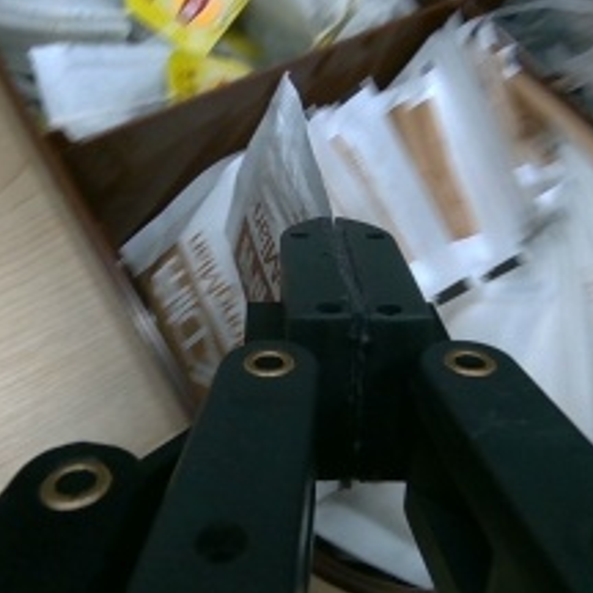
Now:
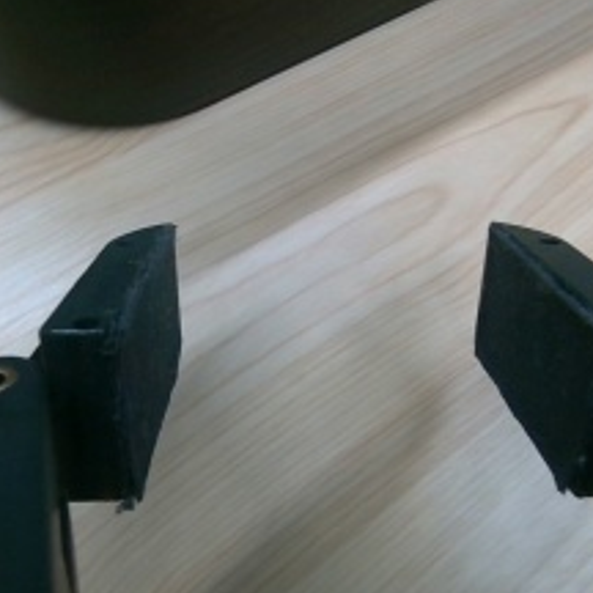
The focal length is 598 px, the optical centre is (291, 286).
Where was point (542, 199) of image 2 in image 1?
out of view
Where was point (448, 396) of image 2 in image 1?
out of view
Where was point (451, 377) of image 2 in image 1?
out of view
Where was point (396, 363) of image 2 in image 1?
out of view
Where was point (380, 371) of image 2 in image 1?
out of view
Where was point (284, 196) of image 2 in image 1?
out of view
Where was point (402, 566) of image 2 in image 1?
out of view
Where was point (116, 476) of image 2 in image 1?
on the gripper
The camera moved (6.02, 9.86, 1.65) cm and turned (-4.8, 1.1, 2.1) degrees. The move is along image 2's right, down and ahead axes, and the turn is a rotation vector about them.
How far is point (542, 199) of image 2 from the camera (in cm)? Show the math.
Same point in image 1: out of view, so can't triangulate
Estimated depth ≈ 13.7 cm
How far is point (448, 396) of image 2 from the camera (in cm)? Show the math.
Same point in image 1: out of view, so can't triangulate
Estimated depth ≈ 11.6 cm
